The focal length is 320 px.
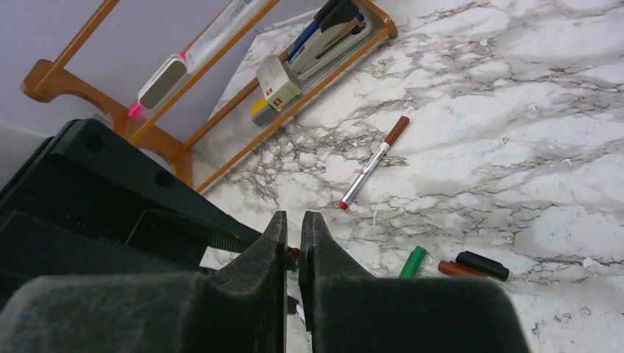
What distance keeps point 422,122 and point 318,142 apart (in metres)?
0.162

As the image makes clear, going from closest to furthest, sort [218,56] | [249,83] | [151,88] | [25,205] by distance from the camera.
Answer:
[25,205]
[218,56]
[151,88]
[249,83]

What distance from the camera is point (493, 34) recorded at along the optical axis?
15.55 inches

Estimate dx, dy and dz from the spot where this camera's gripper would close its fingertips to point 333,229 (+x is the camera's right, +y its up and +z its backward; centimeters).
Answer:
(3.1, -4.6, -25.3)

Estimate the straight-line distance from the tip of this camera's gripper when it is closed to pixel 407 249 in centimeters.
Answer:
22.0

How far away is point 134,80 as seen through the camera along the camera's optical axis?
2.239 feet

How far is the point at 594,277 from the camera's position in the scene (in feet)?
0.780

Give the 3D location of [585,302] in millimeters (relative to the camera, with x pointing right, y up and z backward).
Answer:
(202, -92, -235)

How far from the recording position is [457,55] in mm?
414

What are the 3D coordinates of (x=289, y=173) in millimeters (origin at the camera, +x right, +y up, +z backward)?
(-39, 9, -501)

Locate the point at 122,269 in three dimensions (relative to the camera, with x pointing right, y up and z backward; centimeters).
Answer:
(-8.0, -3.8, -13.3)

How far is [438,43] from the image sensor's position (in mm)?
442

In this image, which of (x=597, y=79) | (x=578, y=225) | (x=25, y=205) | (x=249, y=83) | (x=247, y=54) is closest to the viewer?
(x=25, y=205)

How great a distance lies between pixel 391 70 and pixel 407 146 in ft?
0.478

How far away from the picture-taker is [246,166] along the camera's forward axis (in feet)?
1.910

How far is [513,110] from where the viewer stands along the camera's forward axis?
13.16 inches

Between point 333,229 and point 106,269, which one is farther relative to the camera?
point 333,229

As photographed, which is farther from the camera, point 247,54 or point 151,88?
point 247,54

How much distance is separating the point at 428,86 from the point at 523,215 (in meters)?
0.206

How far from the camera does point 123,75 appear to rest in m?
0.668

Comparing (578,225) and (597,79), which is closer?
(578,225)

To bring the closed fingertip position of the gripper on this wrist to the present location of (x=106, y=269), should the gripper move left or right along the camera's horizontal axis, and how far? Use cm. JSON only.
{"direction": "left", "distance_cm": 7.9}

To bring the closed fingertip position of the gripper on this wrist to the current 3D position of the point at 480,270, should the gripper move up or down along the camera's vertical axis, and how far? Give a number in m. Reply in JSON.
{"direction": "down", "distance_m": 0.062}

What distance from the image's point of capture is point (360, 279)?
1.35 inches

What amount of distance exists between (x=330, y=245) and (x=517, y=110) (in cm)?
32.5

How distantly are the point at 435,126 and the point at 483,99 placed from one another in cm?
5.8

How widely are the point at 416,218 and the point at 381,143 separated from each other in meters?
0.110
